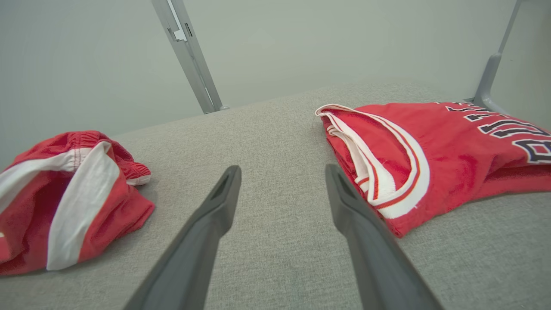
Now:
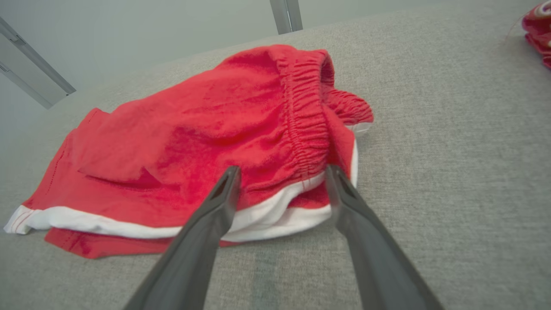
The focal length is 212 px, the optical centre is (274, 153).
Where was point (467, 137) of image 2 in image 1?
[272, 193]
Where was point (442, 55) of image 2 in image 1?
[277, 138]
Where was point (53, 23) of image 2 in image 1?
out of view
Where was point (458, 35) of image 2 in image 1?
[291, 123]
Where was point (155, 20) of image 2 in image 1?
[86, 99]
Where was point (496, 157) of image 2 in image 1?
[283, 204]
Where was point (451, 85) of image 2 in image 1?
[275, 160]
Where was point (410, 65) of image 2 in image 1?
[258, 147]
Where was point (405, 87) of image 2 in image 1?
[250, 162]
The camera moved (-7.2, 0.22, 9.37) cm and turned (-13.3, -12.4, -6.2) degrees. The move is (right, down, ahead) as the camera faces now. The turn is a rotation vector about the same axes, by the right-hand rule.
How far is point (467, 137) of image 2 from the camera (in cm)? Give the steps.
Same point in image 1: (272, 193)
Lens distortion: too large to triangulate
Depth ≈ 12.4 cm
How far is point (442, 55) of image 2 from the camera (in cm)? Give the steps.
Same point in image 1: (277, 138)
Lens distortion: too large to triangulate
Depth ≈ 17.3 cm
